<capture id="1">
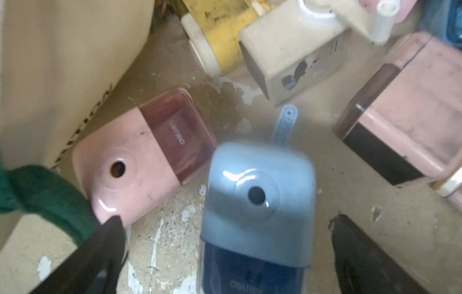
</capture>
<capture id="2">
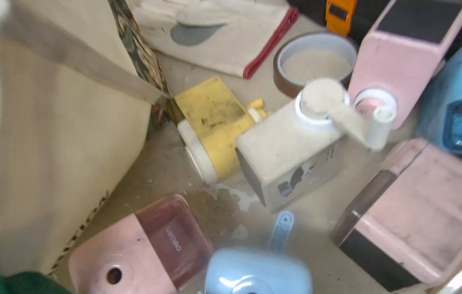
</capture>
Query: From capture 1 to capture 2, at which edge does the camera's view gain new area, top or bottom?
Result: top
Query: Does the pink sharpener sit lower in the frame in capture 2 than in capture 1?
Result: yes
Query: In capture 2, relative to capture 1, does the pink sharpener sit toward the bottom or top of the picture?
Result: bottom
